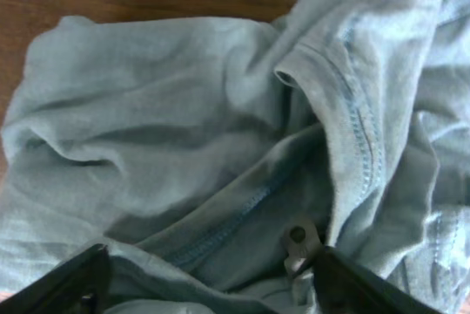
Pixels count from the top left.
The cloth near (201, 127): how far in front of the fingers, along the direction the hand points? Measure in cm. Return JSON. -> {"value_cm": 4.1}
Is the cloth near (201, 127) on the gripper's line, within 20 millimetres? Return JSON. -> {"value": false}
